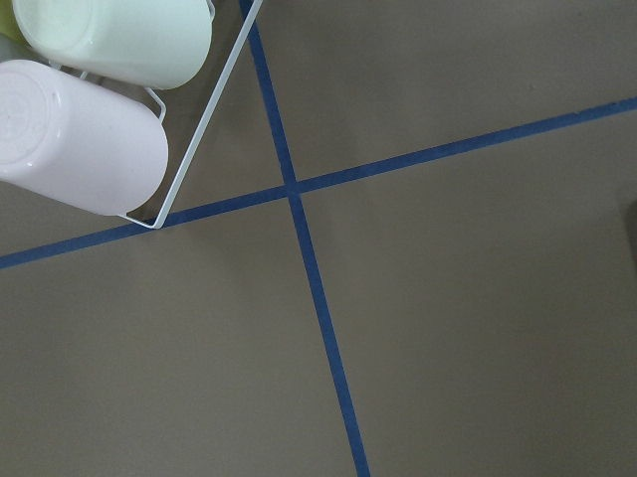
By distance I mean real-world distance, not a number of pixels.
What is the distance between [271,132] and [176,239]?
115mm

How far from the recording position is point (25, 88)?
211 mm

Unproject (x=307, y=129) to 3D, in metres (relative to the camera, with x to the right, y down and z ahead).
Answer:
(-0.010, -0.090, 0.373)

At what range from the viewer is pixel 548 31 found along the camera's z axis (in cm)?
36.9

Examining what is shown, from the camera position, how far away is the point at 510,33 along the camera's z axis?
1.215 ft

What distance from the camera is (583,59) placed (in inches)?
14.48

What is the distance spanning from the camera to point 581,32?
0.37 metres

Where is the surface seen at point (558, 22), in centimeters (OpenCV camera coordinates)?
(19.2, -17.6, 36.9)

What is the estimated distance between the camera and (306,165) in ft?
1.22

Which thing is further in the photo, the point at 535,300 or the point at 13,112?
the point at 535,300

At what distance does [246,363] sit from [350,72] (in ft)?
0.81

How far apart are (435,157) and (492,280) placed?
0.352 ft

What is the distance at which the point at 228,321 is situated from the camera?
36.9 cm

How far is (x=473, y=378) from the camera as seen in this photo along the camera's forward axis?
0.36 meters

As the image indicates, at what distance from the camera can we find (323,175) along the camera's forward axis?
371mm

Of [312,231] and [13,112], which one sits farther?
[312,231]

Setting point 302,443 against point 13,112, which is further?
point 302,443

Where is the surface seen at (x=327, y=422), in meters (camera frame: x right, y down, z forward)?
(0.007, 0.143, 0.365)

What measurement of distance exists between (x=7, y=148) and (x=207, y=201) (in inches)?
6.75

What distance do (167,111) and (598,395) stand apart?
409 mm

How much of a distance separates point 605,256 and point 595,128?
0.10 metres
